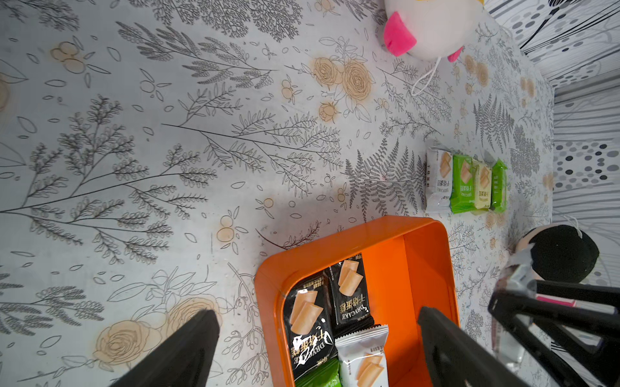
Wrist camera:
Report the depth difference of the spot at pixel (377, 300) with respect to the spot at pixel (124, 185).
a: 6.1 cm
b: 10.2 cm
c: 17.0 cm
d: 3.7 cm
=> b
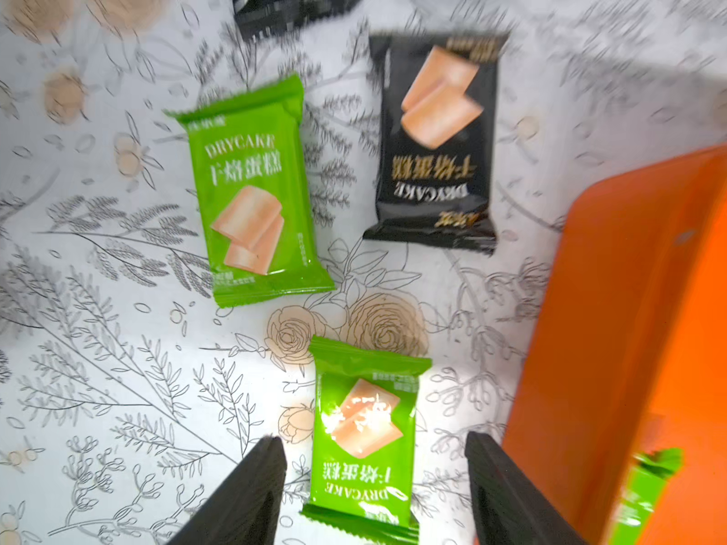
Report the depth difference of the spot at pixel (525, 468) with respect to the spot at pixel (611, 438).
a: 0.7 cm
b: 1.2 cm
c: 3.5 cm
d: 2.1 cm
=> c
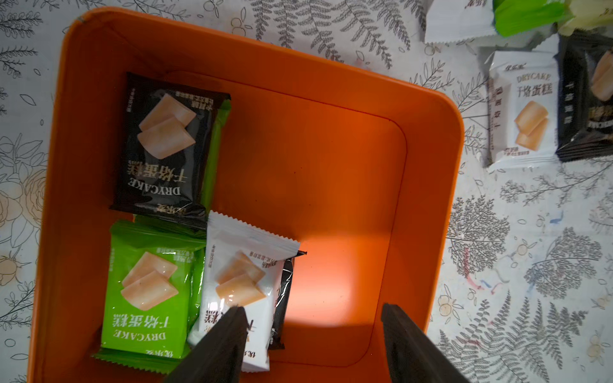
Report the depth difference of the spot at pixel (502, 17) with respect to the spot at pixel (144, 21).
a: 8.7 cm
b: 6.1 cm
c: 12.5 cm
=> b
